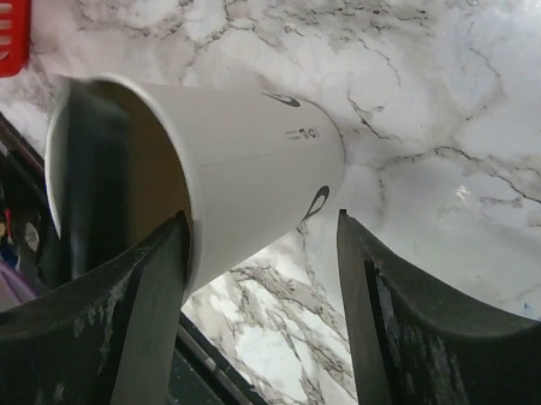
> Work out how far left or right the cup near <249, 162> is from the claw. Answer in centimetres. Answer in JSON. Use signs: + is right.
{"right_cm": -0.5}
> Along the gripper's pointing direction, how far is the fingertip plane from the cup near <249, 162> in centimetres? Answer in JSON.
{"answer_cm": 2.6}
